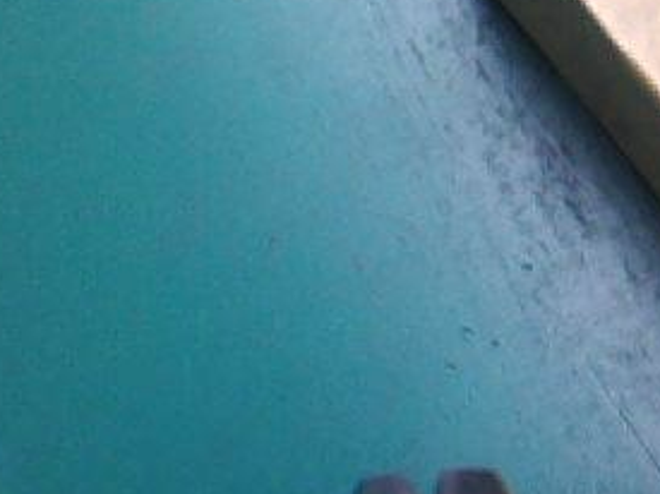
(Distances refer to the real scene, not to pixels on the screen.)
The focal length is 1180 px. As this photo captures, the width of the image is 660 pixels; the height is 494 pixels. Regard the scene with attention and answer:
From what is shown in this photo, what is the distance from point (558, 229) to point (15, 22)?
0.744ft

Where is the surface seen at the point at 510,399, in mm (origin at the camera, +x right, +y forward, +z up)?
(58, 382, -50)

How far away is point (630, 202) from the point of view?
0.39 metres

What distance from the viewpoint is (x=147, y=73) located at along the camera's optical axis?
44.9cm

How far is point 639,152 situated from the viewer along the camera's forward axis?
0.37 meters

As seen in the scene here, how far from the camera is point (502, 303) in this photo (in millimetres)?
390

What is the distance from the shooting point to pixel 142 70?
0.45 metres

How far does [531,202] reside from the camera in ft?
1.30

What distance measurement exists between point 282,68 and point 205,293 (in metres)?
0.09

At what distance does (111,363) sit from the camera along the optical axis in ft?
1.39

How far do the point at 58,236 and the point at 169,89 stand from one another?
0.07 meters

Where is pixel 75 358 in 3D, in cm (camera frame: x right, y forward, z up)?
(-8.9, 42.8, -4.0)

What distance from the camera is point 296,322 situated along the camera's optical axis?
1.340 ft

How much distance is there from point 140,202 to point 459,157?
0.386ft

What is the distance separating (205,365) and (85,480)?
5.7 centimetres

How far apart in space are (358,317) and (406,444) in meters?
0.05

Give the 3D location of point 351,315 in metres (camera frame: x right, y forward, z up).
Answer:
(0.007, 0.404, -0.023)

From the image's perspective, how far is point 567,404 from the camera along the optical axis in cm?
37.6
